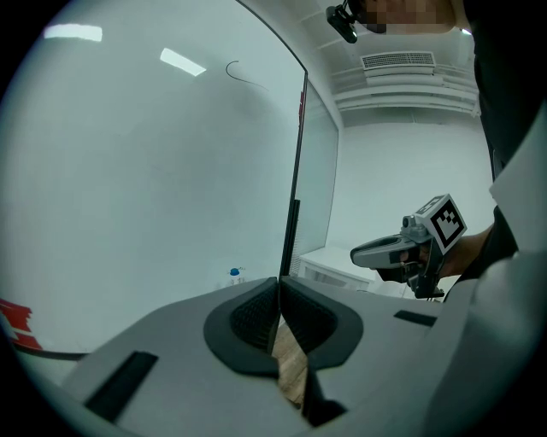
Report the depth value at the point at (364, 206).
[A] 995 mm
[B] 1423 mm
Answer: B
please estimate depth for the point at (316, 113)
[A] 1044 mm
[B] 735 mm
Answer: A
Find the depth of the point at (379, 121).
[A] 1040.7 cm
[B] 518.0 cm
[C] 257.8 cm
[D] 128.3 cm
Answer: D
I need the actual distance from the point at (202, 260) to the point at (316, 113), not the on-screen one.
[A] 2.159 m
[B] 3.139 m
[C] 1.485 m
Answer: C
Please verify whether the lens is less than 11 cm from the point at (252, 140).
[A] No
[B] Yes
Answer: A
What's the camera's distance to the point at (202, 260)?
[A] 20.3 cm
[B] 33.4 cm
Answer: A
